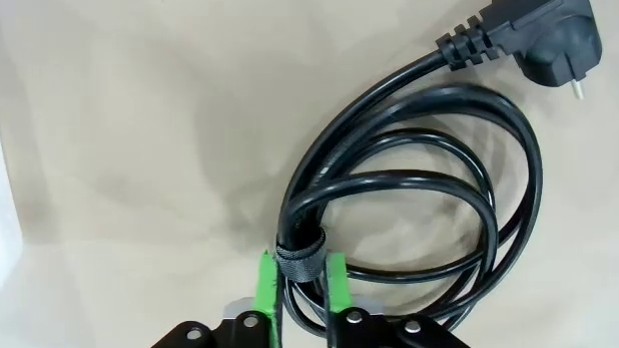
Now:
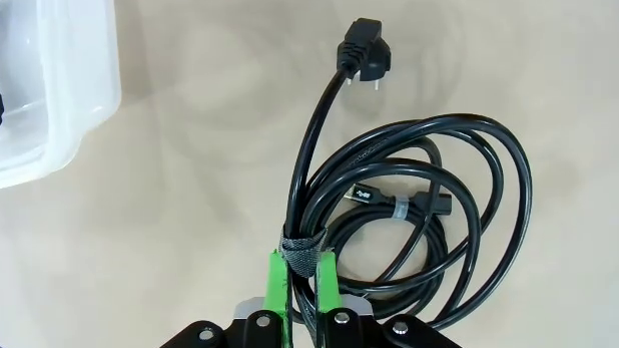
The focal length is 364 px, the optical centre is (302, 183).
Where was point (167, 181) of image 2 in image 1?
[92, 332]
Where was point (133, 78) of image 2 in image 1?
[33, 215]
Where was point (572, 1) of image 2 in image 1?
out of view
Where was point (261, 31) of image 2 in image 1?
[219, 205]
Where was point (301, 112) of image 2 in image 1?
hidden
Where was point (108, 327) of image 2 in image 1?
out of view
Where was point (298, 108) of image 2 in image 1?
hidden
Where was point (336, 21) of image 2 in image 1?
[350, 212]
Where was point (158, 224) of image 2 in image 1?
out of view
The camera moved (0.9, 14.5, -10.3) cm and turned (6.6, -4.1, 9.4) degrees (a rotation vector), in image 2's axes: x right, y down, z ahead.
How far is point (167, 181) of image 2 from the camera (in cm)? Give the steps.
In image 1: (92, 332)
Lens distortion: too large to triangulate
Depth by eye ≈ 29.8 cm
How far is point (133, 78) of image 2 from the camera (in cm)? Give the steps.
In image 1: (33, 215)
Lens distortion: too large to triangulate
Depth by eye ≈ 26.8 cm
